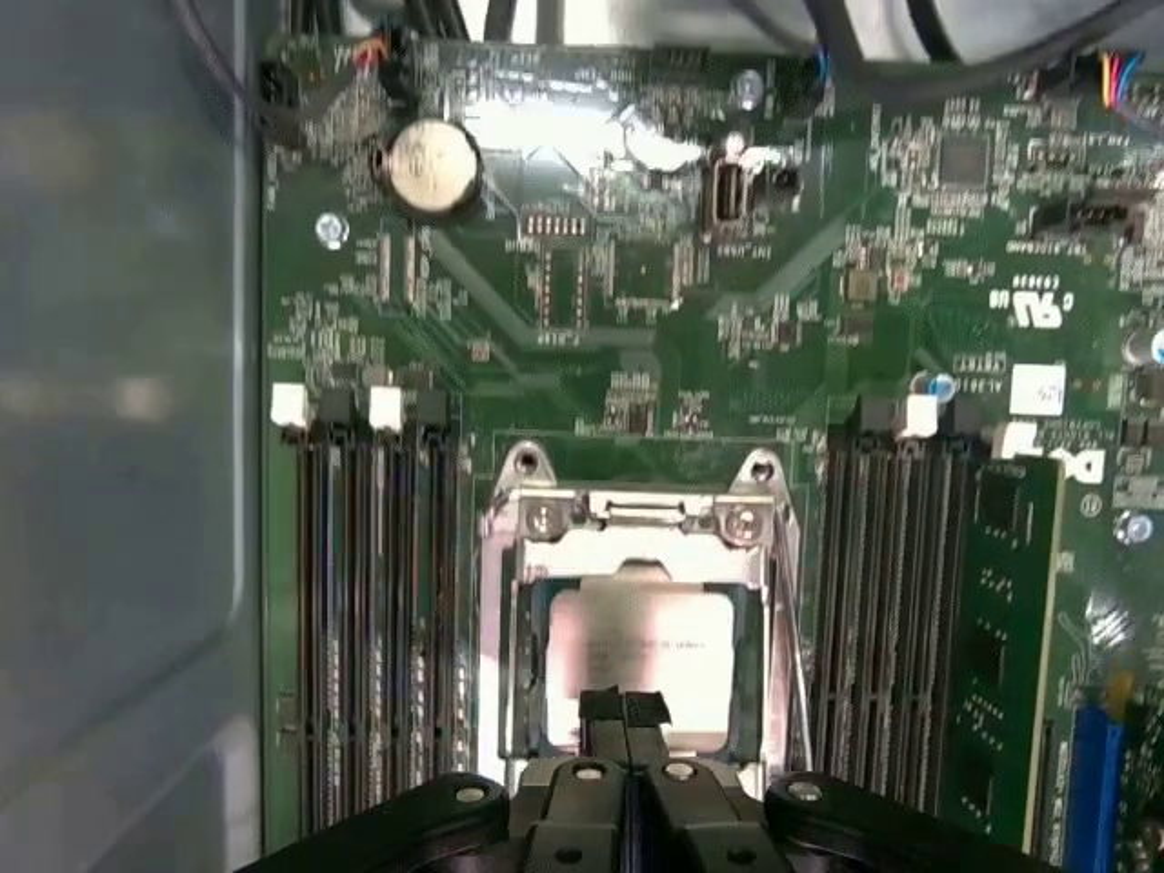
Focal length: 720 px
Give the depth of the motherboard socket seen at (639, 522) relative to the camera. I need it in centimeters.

16.9 cm

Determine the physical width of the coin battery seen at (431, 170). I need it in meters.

0.021 m

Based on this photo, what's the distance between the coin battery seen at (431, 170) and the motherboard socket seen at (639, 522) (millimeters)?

93 mm

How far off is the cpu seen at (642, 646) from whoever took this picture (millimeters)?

169 mm

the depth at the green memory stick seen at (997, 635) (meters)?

0.158 m

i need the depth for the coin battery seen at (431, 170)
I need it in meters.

0.161 m

